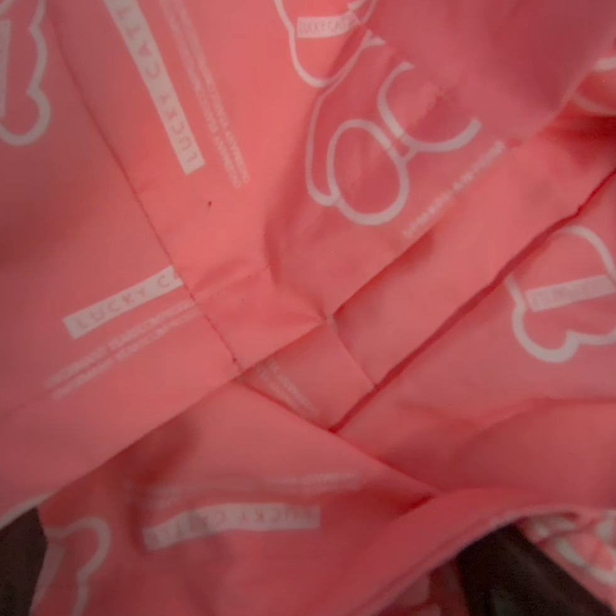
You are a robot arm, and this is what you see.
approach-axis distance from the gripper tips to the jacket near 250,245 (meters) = 0.030
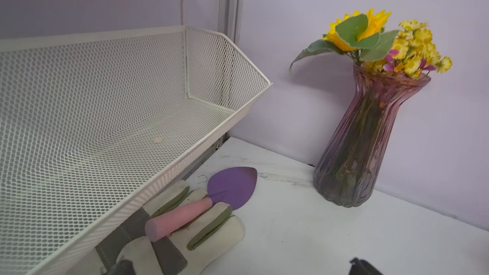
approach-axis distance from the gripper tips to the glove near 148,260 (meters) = 0.120
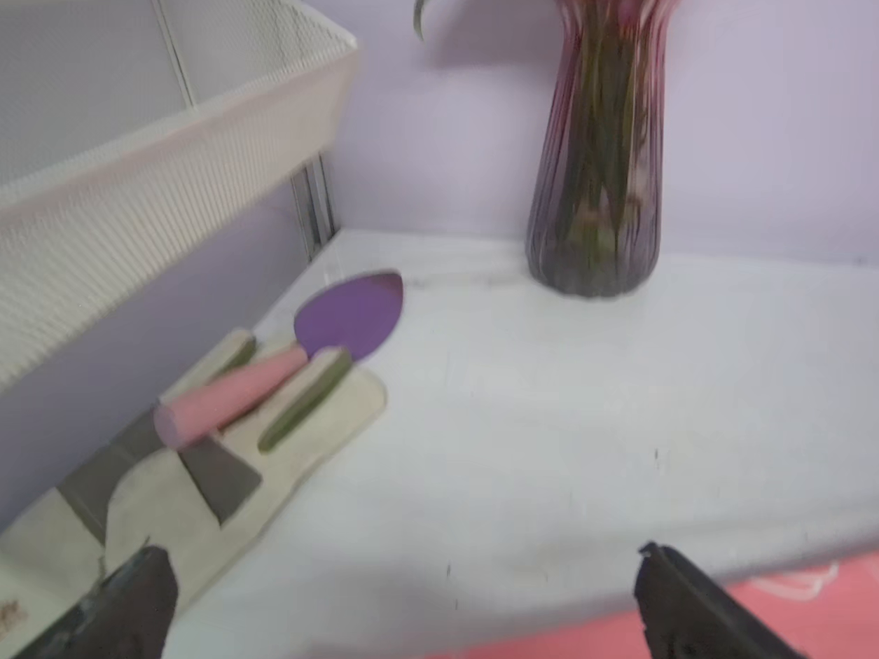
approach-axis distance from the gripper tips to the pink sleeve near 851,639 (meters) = 0.051
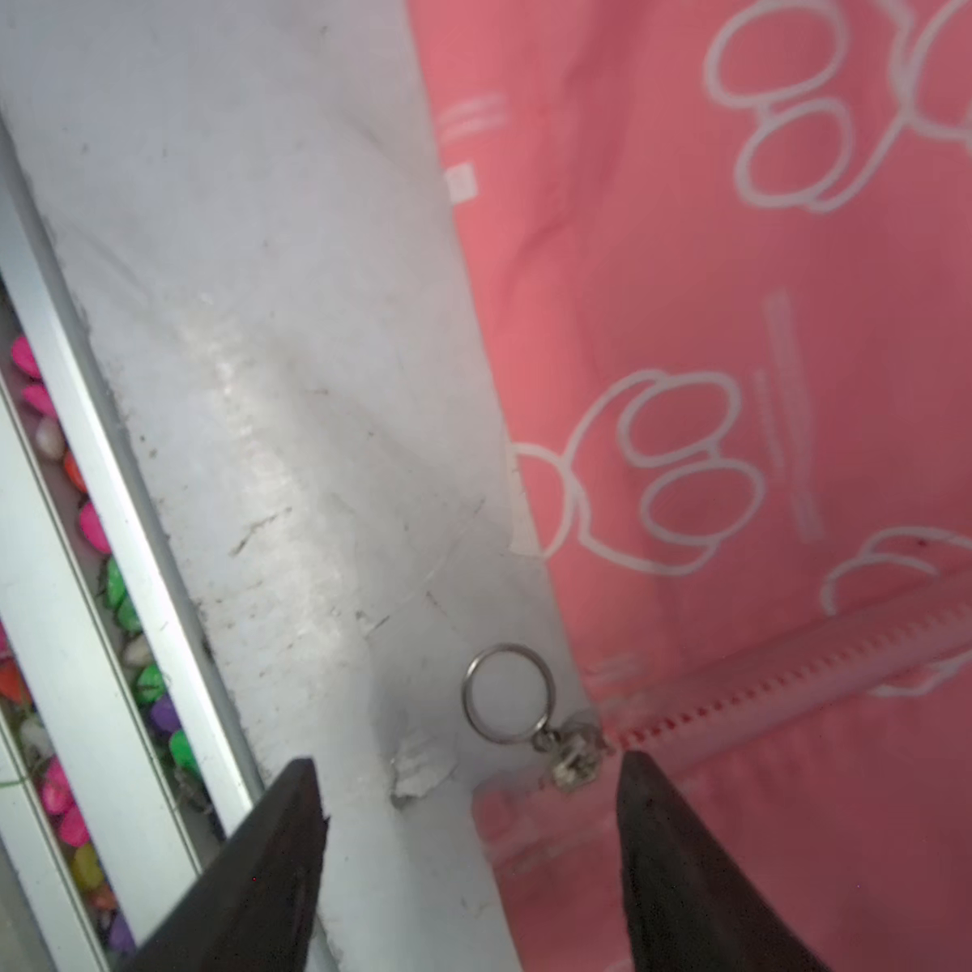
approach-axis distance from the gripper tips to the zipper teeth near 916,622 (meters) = 0.034
